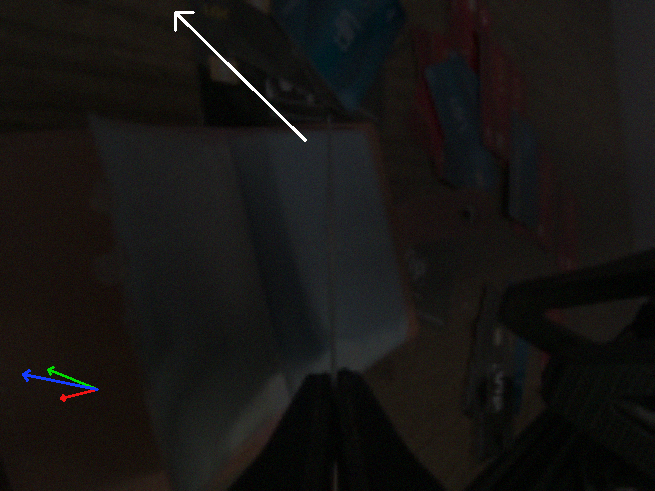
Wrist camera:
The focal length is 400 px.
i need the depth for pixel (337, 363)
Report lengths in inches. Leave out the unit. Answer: 5.9
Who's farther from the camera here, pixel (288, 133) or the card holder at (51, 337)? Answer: pixel (288, 133)
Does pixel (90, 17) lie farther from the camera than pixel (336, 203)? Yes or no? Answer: No.
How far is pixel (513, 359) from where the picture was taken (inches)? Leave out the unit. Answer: 11.0
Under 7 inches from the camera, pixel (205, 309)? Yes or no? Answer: Yes.
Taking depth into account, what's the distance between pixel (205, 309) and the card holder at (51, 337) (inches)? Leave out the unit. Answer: 1.5
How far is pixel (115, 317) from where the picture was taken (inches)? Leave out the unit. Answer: 4.4
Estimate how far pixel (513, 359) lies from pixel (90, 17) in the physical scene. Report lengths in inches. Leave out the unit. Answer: 11.6
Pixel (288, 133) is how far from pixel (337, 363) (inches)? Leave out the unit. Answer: 3.4
